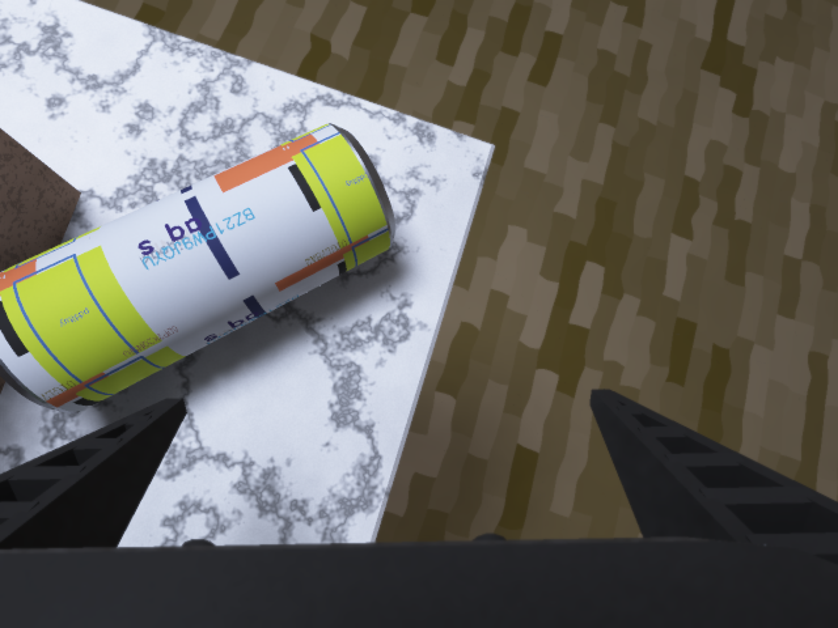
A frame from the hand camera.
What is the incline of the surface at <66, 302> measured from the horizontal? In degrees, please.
6 degrees.
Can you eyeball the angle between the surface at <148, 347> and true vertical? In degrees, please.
30 degrees.
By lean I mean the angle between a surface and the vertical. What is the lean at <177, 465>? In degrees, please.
90 degrees.
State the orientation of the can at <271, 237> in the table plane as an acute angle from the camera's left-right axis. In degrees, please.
31 degrees.
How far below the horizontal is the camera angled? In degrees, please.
76 degrees.
